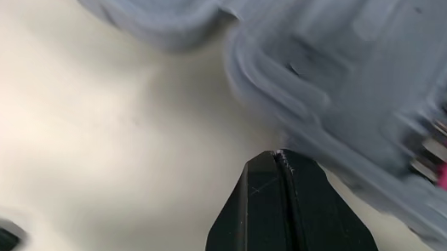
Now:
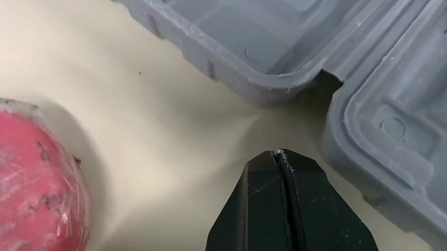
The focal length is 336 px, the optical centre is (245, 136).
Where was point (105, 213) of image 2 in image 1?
out of view
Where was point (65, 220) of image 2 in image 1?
out of view
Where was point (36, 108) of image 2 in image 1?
out of view
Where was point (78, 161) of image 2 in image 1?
out of view
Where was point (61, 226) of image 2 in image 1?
out of view
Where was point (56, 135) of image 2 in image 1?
out of view
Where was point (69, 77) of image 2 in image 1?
out of view
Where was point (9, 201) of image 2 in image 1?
out of view
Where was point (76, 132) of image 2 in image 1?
out of view
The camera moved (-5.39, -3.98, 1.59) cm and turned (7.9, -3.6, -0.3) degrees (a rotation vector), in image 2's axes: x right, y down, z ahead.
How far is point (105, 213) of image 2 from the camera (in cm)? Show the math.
Same point in image 1: out of view, so can't triangulate
Depth ≈ 9.6 cm
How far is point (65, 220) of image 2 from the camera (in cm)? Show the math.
Same point in image 1: out of view, so can't triangulate
Depth ≈ 8.7 cm
